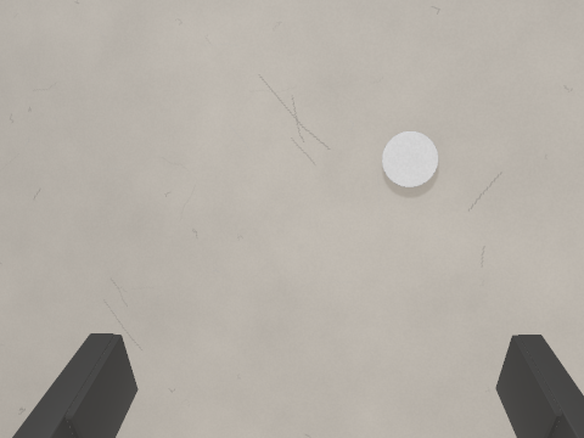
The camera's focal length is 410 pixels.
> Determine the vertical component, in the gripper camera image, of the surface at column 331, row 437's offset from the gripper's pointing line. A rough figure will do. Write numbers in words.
two inches down
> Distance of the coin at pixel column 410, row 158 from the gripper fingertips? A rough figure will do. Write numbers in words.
three inches
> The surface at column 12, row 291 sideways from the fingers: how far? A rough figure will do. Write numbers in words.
five inches left
